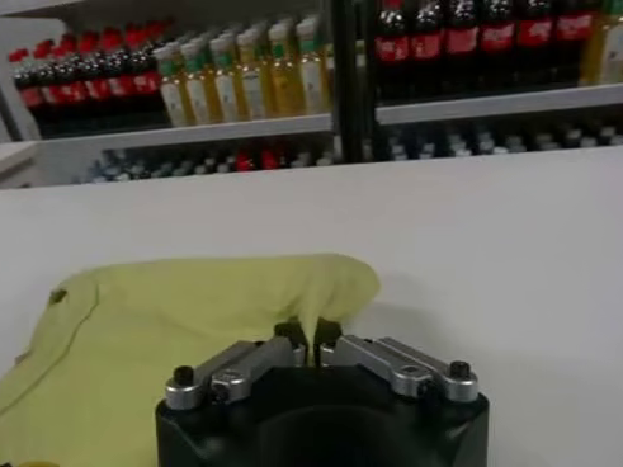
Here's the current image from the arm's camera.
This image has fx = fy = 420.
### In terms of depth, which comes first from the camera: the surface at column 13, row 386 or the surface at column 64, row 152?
The surface at column 13, row 386.

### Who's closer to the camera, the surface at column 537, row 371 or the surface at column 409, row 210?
The surface at column 537, row 371.

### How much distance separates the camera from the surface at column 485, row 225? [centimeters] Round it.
38 centimetres.

